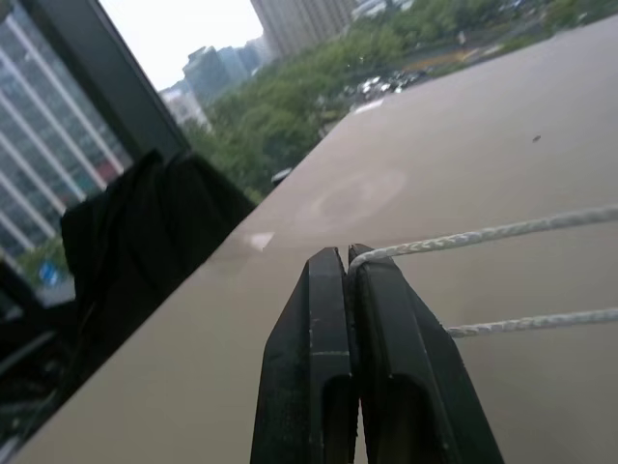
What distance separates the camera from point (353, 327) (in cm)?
7.3

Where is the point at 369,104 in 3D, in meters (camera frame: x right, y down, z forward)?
(0.099, -0.215, 0.644)

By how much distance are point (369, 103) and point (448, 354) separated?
63.8 cm

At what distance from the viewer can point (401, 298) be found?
0.071 metres

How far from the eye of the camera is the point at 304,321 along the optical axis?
6.8cm

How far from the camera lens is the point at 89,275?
762mm

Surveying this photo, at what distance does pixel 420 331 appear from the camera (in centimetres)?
6.5

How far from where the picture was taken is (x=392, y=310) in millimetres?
67

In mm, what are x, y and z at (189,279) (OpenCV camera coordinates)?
(-120, 47, 384)

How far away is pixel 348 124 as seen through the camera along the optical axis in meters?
0.603

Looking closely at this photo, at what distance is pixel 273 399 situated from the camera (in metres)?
0.059

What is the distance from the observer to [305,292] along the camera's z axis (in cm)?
7.5

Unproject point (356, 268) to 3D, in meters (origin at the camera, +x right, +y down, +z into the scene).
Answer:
(0.010, 0.007, 0.082)
